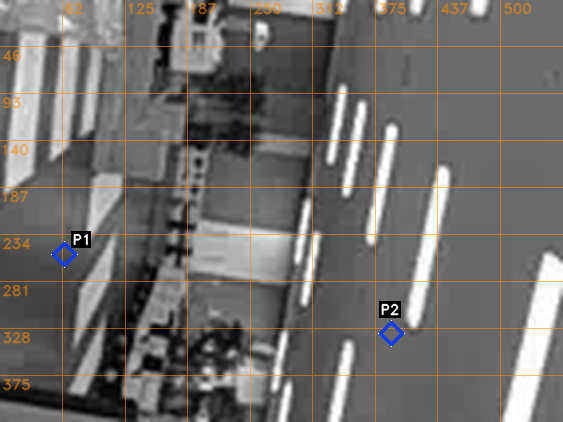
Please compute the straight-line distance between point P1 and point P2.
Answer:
9.8 feet
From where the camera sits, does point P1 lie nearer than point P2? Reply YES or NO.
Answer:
YES
